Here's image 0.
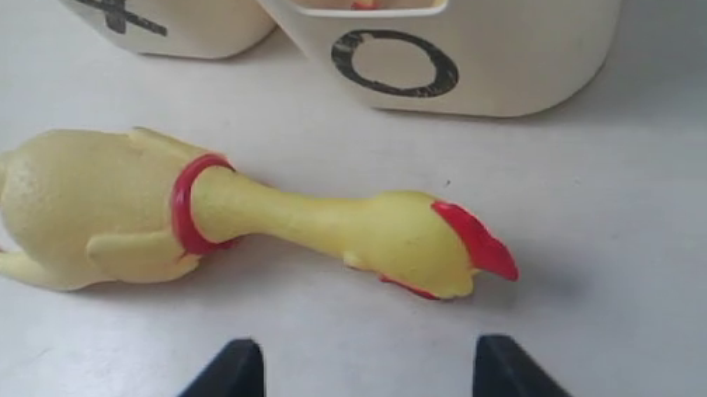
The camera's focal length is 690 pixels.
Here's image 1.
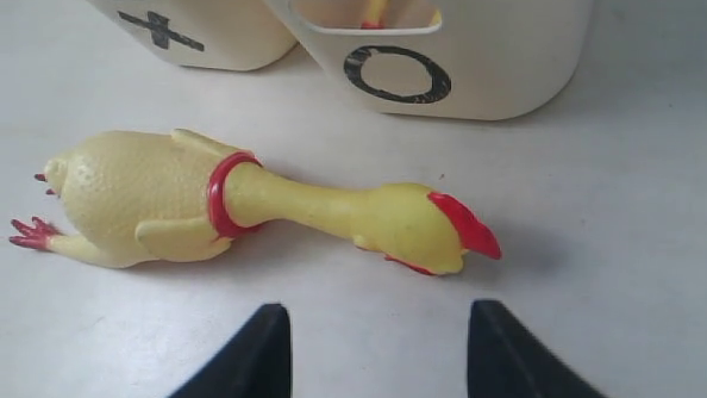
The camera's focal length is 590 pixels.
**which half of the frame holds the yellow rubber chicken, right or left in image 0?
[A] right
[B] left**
B

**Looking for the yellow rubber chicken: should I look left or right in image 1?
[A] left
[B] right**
A

